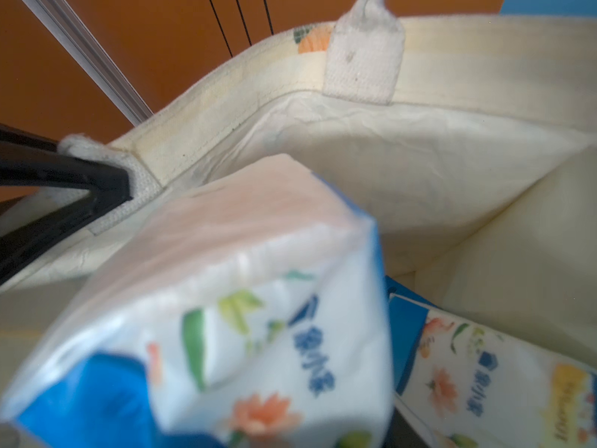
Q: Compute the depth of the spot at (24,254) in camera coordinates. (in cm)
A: 8.9 cm
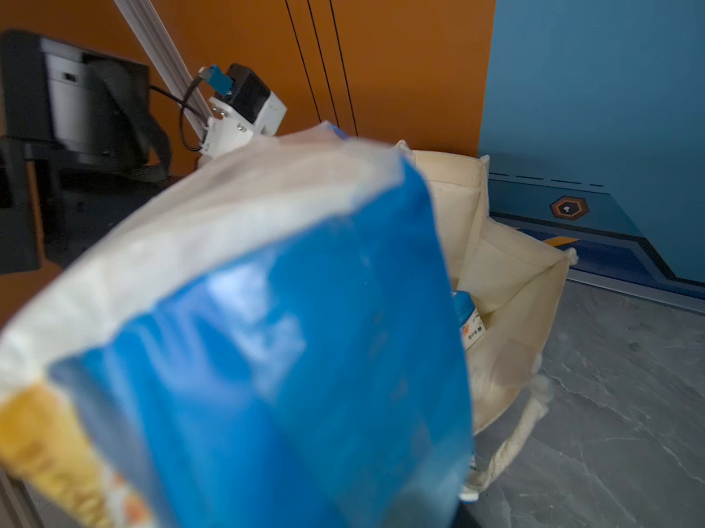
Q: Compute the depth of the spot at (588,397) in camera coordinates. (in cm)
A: 41.7 cm
